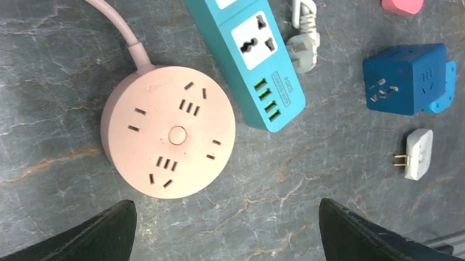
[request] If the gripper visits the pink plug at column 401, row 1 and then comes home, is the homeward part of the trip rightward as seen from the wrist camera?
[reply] no
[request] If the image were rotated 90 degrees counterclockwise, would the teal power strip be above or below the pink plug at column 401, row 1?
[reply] below
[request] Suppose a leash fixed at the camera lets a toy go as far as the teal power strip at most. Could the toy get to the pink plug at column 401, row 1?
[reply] no
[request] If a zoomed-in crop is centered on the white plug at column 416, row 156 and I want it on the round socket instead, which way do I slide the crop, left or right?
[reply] left
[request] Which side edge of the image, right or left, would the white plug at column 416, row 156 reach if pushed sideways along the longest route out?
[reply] left
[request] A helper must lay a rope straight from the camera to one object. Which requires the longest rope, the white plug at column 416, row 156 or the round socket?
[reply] the white plug
